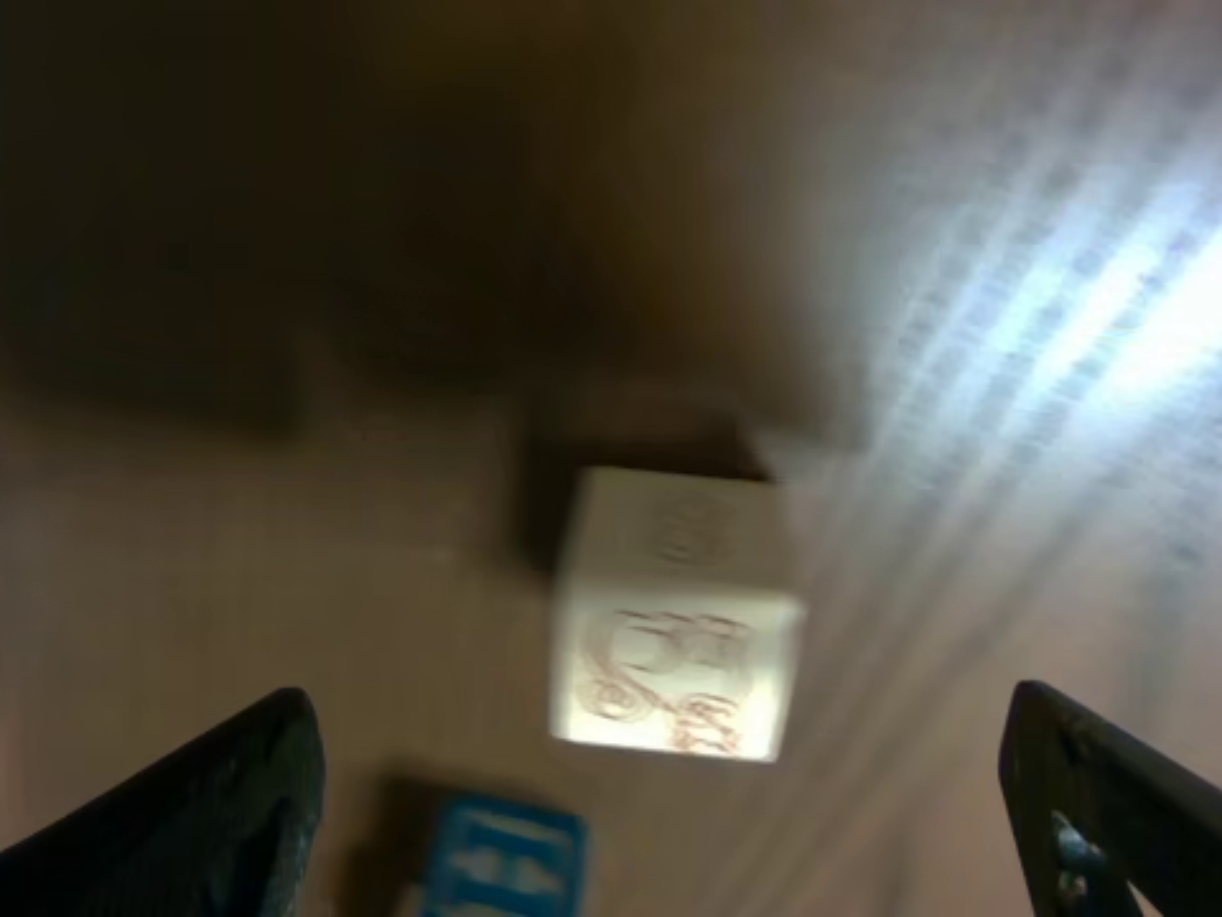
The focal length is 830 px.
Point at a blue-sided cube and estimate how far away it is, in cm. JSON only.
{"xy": [510, 849], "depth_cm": 15.8}
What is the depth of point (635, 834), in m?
0.172
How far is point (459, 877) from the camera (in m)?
0.151
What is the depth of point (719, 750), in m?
0.115
